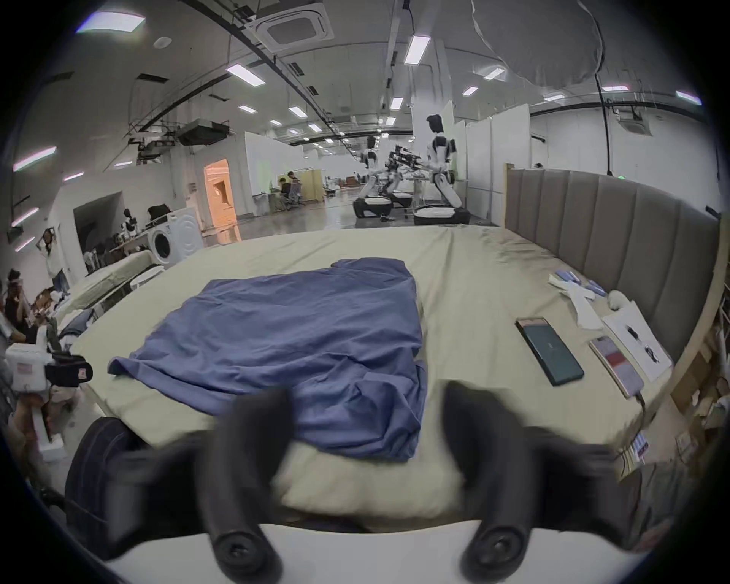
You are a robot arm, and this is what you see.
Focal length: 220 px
(1) Which would the camera see as farther away: the surface at (340, 244) or the surface at (283, 216)?
Solution: The surface at (283, 216).
(2) Which would the camera see as farther away: the surface at (375, 307) or the surface at (379, 239)?
Solution: The surface at (379, 239).
(3) Which would the camera see as farther away: the surface at (376, 193) or the surface at (211, 262)?
Solution: The surface at (376, 193).
(4) Work out how far the surface at (254, 252) is from the camera's viewpoint. [cm]
Solution: Around 92.7 cm.
